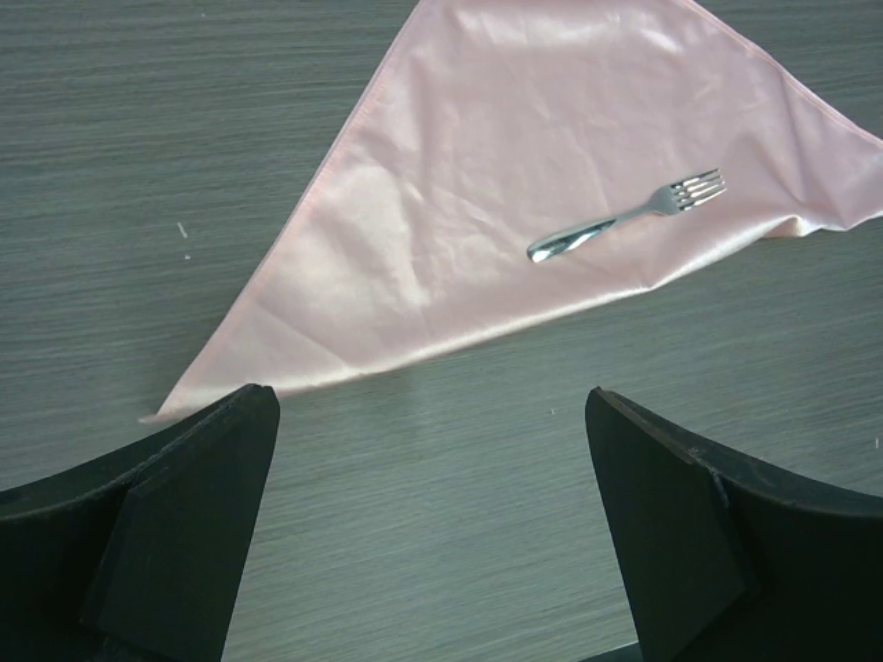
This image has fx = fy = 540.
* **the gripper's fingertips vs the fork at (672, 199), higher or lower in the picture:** Lower
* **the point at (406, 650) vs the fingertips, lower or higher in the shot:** Lower
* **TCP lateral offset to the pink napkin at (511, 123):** 56 mm to the right
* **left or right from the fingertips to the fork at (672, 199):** Right
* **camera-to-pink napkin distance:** 394 mm
